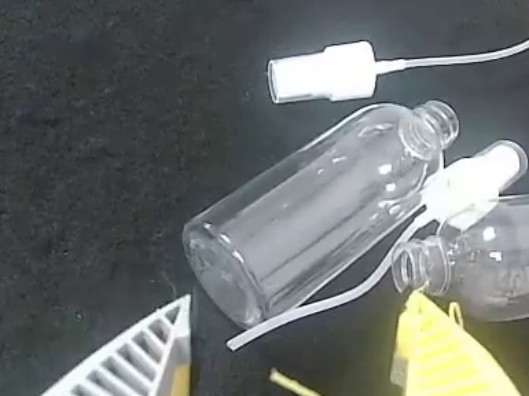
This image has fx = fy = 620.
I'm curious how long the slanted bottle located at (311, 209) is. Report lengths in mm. Around 111 mm long.
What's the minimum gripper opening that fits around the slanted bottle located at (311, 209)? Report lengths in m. Maybe 0.040 m.
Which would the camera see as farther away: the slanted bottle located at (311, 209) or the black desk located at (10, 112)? The black desk, it's more distant.
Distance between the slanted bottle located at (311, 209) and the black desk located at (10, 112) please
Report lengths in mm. Best guess: 128 mm.
